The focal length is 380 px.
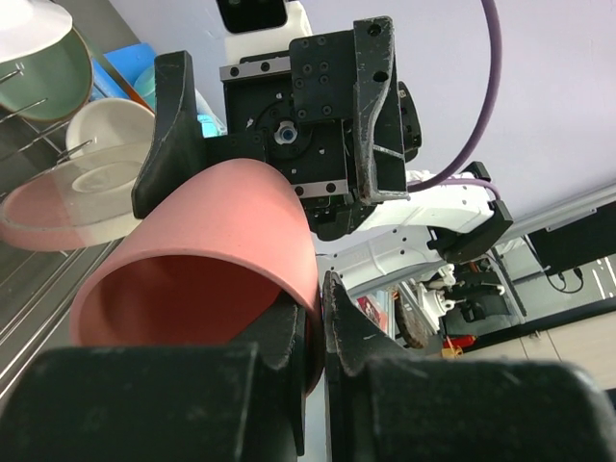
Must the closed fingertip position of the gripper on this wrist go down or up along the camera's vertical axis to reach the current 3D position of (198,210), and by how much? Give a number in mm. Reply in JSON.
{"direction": "up", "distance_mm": 26}

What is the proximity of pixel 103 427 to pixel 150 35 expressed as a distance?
2.930 feet

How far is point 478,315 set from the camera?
12.494 feet

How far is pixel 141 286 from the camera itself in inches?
5.66

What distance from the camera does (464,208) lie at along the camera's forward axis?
0.438m

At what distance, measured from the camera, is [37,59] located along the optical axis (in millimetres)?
414

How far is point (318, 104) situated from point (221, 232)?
138 mm

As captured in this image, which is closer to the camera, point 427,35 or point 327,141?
point 327,141

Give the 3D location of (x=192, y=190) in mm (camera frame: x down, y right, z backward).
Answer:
(-15, -44, -137)

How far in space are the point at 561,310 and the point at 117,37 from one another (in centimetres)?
376.2

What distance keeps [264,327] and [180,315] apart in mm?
77

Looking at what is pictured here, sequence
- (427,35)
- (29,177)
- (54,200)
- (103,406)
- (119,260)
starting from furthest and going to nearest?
(427,35), (29,177), (54,200), (119,260), (103,406)

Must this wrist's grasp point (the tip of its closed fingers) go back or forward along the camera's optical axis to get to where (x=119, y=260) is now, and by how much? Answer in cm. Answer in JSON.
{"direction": "back", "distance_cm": 4.9}

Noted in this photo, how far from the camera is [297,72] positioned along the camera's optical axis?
0.221m

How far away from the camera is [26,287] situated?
388 mm

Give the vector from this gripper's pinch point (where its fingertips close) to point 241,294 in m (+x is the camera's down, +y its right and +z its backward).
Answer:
(0.008, -0.033, -0.017)

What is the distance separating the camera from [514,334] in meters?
3.393

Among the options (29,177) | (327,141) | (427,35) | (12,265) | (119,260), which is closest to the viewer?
(119,260)

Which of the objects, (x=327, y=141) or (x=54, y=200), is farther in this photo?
(x=54, y=200)

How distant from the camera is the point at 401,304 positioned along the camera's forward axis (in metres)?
1.506

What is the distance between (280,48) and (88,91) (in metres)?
0.305

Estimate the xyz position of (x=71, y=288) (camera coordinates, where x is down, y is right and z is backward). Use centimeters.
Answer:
(6.5, -27.7, -42.7)

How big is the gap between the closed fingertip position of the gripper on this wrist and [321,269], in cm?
45.9

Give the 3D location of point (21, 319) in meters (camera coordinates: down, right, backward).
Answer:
(0.087, -0.291, -0.372)

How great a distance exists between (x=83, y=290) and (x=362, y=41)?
17.4cm

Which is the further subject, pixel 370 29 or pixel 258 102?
pixel 258 102

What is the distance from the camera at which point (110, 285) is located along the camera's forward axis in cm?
12.6
